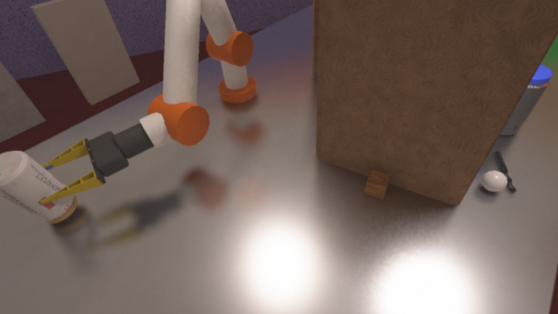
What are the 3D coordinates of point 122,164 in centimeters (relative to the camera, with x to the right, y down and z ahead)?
(-30.7, 1.5, 56.9)

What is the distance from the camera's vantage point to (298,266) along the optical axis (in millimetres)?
494

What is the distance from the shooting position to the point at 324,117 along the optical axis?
589mm

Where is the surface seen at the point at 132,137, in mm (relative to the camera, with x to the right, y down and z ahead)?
(-290, -39, 575)

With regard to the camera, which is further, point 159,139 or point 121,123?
point 121,123

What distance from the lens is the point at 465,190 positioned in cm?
52.6

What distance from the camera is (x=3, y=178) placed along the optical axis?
1.537 ft

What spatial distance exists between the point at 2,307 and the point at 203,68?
83.3 centimetres

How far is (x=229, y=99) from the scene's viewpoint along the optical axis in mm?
863

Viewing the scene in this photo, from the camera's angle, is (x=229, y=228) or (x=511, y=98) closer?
(x=511, y=98)

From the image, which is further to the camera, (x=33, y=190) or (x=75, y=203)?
(x=75, y=203)

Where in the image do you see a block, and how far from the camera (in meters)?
(377, 184), 0.564 meters

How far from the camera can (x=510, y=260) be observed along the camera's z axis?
477mm

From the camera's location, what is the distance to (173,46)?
588 millimetres

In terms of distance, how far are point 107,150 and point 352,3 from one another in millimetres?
508

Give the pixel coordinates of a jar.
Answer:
(26, 186)

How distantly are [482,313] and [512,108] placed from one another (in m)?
0.293

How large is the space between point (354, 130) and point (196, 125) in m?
0.324

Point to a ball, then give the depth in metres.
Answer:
[494, 181], 0.554 metres

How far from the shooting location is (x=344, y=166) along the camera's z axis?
0.647 metres
